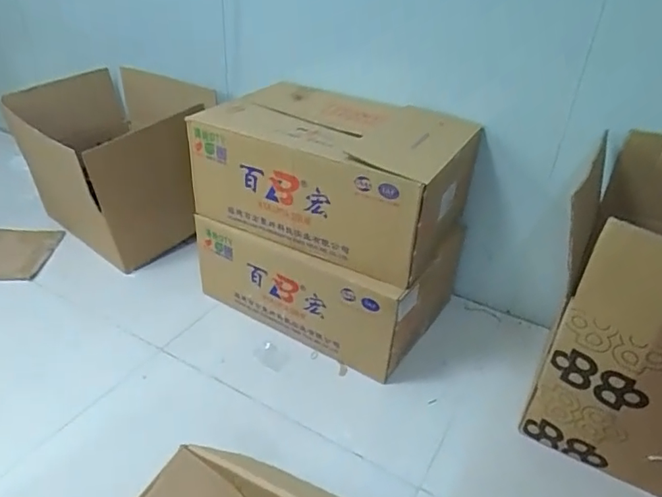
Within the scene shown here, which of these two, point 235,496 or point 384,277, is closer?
point 235,496

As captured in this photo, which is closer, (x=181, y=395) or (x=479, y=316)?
(x=181, y=395)

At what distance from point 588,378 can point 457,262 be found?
0.584 meters

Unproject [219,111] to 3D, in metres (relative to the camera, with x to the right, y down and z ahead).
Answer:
(-0.306, -0.373, 1.408)

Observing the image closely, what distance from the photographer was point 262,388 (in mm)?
1411

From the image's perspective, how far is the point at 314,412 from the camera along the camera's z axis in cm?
138.8

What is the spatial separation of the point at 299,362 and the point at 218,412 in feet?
0.855

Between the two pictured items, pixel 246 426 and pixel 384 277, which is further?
pixel 246 426

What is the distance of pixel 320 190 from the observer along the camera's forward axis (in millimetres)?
1245

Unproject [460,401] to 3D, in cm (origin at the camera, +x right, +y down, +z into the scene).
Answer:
(33.2, 39.3, 132.7)

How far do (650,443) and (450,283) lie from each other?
660mm

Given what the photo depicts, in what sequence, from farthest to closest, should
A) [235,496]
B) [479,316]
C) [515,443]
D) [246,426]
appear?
[479,316]
[246,426]
[515,443]
[235,496]

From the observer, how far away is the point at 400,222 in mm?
1173

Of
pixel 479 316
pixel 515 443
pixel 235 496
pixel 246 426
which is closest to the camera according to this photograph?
pixel 235 496

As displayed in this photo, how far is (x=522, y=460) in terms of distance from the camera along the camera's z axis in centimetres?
120.8

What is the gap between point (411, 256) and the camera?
1200 millimetres

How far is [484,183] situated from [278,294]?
2.200ft

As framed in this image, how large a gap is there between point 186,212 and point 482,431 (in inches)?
39.98

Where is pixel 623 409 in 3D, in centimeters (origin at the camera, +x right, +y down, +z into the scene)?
(58.9, 32.3, 103.8)

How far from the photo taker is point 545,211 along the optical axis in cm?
143.2

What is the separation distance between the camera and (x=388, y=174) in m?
1.135

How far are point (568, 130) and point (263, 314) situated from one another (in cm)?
96.3

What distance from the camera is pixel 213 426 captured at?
1417 millimetres
